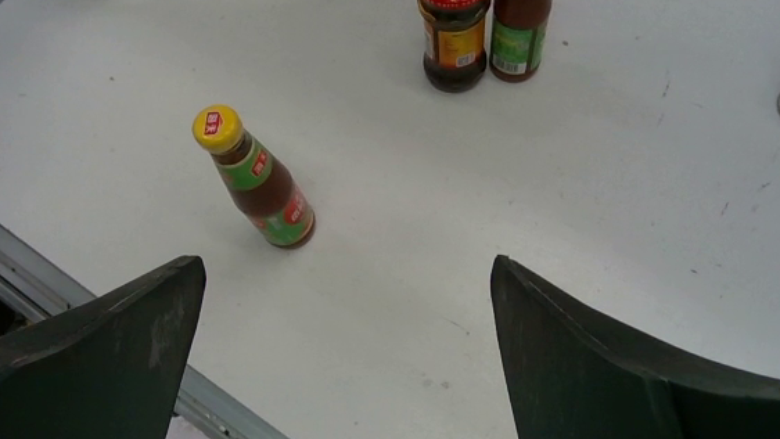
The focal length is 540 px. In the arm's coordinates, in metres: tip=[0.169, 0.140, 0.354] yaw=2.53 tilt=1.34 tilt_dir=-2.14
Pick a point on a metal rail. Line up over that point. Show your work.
Metal rail: at (244, 434)
Where the gripper would land: (426, 403)
Offset right in the picture ≈ -0.157 m
Offset up in the picture ≈ -0.025 m
Picture right, in the arm's axes = (cos(yaw), sin(yaw)) = (cos(2.53), sin(2.53)) = (-0.819, 0.574)
Picture up, in the arm's axes = (-sin(yaw), cos(yaw)) = (-0.574, -0.819)
Move = offset right * picture right + offset up * picture up = -0.157 * (-0.819, 0.574) + (-0.025) * (-0.574, -0.819) = (0.143, -0.070) m
New position = tip + move = (0.169, 0.140) + (0.143, -0.070) = (0.312, 0.070) m
Distance to move = sqrt(0.143^2 + (-0.070)^2) = 0.159 m
Lined up already (within 0.02 m)? 0.159 >= 0.02, so no
